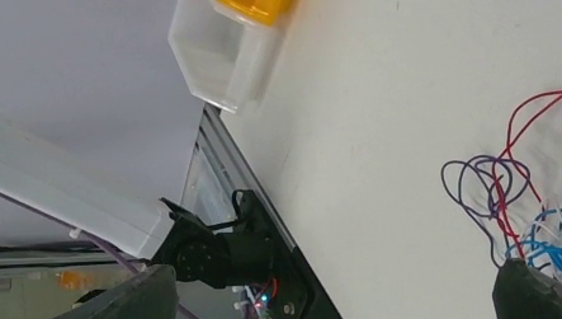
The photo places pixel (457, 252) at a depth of 15.5 in.
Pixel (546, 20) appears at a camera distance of 13.5 in.
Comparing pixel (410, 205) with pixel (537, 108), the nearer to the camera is pixel (537, 108).
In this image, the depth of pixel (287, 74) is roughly 25.3 in.
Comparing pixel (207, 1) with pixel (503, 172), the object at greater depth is pixel (207, 1).
